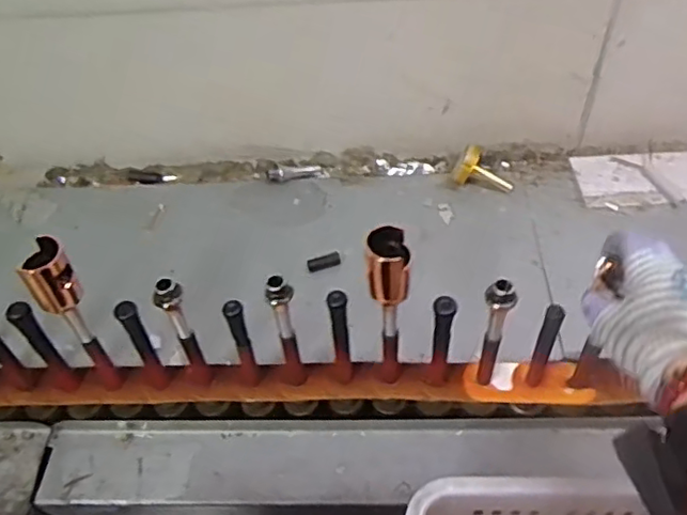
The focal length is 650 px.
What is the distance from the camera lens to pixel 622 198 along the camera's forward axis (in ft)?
3.015

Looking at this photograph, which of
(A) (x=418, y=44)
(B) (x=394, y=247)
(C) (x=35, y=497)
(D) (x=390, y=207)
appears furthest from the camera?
(D) (x=390, y=207)

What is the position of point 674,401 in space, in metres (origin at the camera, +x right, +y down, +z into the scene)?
(0.214, 0.092, 0.421)

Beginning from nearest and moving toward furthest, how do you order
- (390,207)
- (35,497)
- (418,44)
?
(35,497), (418,44), (390,207)

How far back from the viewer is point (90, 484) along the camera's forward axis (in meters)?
0.721

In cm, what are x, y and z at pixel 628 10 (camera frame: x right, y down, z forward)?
(35.5, -30.8, 79.3)

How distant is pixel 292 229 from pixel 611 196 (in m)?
0.461

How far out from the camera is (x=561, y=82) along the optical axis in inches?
34.76

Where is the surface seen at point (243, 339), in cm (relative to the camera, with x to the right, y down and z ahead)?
(-10.5, 8.5, 68.7)

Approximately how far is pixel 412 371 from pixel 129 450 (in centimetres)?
33.4

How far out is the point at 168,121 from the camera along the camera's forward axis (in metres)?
0.986

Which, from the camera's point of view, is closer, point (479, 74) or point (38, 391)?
point (38, 391)

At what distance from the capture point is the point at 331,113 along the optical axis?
0.958 meters

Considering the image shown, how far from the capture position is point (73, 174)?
1059 millimetres

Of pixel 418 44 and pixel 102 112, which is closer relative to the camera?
pixel 418 44

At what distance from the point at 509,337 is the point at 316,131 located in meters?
0.414

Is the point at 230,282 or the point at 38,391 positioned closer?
the point at 38,391

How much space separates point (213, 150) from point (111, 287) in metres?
0.263

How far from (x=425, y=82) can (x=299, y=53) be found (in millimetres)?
180

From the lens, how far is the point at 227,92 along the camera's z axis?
94.8 centimetres

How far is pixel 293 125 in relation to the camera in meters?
0.981

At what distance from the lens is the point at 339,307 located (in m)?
0.635

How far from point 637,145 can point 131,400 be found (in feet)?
2.625
